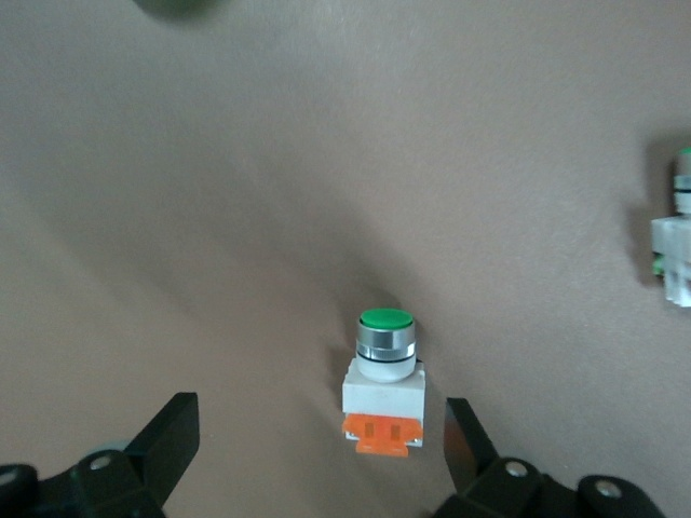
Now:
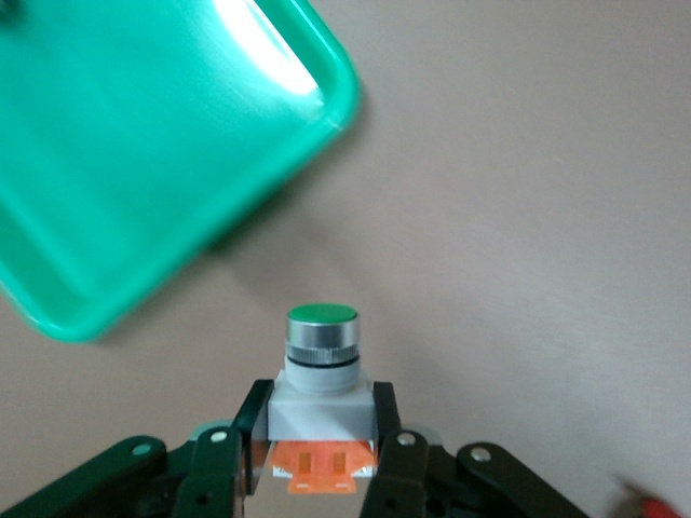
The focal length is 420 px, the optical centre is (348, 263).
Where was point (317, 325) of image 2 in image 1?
moved
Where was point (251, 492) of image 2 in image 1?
on the gripper
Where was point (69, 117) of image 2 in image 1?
out of view
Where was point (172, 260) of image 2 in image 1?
out of view
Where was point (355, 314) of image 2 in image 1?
moved
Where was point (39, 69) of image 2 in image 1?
out of view
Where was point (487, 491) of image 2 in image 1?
on the gripper
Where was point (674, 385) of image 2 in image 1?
out of view
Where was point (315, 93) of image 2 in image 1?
out of view
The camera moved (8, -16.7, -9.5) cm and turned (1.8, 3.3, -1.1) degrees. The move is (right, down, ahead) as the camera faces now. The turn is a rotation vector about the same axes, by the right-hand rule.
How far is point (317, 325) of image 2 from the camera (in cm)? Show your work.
In image 1: it moved, so can't triangulate
Depth by eye ≈ 13.5 cm
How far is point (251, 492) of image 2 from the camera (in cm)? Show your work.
In image 1: it moves with the camera, so can't triangulate
Depth by eye ≈ 12.8 cm
